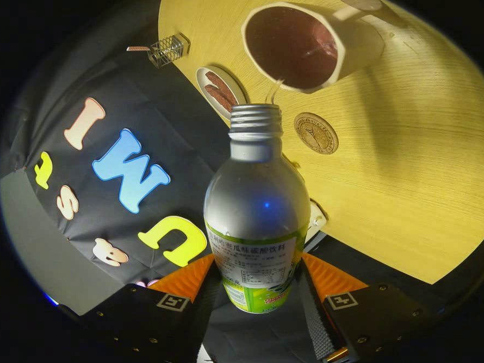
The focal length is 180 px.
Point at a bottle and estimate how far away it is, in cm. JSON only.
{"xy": [256, 211], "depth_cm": 7.9}
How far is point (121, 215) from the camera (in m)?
0.623
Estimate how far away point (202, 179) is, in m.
0.747
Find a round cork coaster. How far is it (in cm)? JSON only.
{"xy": [315, 130], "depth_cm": 29.0}
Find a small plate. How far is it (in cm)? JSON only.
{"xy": [221, 73], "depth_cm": 31.0}
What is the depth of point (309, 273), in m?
0.102
